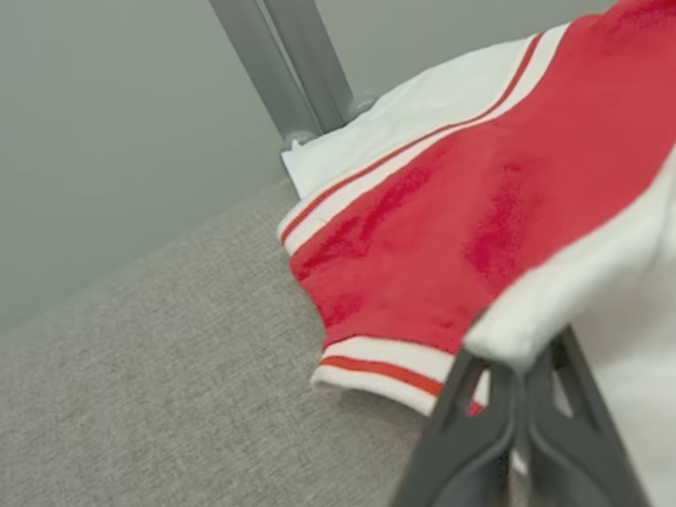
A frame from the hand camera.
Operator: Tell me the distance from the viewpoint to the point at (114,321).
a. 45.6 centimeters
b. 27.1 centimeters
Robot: b.
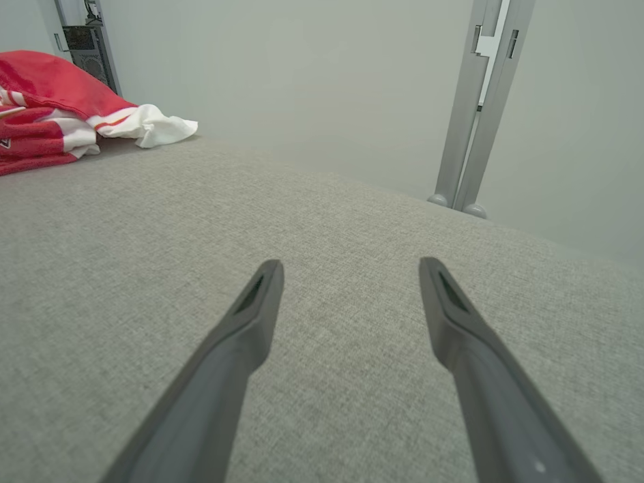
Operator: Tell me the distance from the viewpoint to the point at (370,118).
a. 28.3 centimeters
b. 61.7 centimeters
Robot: b.
